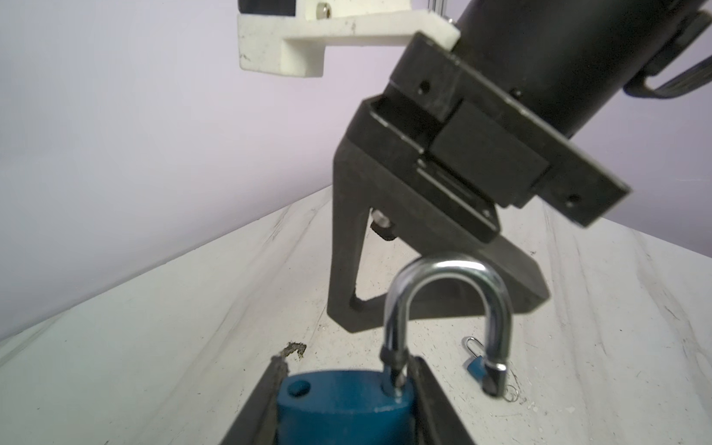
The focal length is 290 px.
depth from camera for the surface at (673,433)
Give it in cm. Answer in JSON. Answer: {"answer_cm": 30.1}
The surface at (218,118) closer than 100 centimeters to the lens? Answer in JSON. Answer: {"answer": true}
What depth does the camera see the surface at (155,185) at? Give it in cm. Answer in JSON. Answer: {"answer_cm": 46.0}
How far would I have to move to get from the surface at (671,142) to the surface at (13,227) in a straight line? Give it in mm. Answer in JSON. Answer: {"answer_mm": 1012}
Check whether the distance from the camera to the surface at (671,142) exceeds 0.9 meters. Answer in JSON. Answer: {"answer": false}
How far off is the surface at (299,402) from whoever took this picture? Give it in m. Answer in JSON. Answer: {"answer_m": 0.076}
